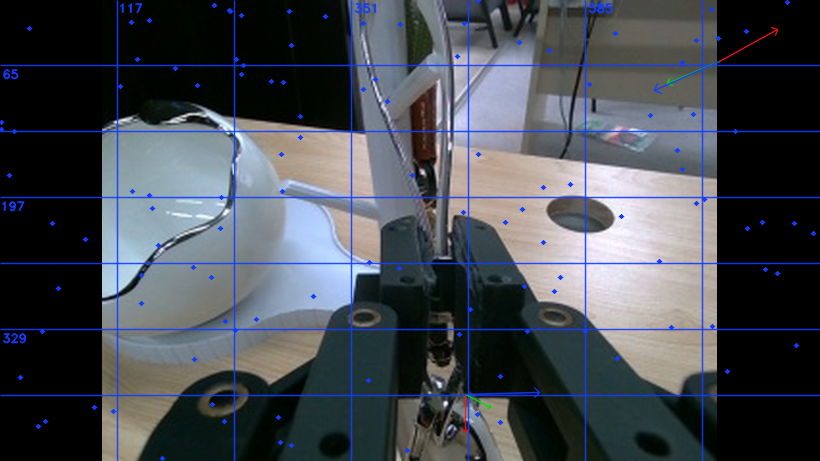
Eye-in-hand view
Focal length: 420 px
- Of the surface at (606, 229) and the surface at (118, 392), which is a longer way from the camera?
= surface at (606, 229)
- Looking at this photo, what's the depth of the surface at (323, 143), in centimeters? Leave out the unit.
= 45.0
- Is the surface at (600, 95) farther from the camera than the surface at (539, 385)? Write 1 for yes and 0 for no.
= 1
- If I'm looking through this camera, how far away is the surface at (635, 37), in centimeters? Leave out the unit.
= 120.5
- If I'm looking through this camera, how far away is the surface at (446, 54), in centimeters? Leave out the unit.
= 10.7
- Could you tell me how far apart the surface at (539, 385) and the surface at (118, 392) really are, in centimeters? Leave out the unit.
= 24.6
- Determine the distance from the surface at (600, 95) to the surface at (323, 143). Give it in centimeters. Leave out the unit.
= 117.3
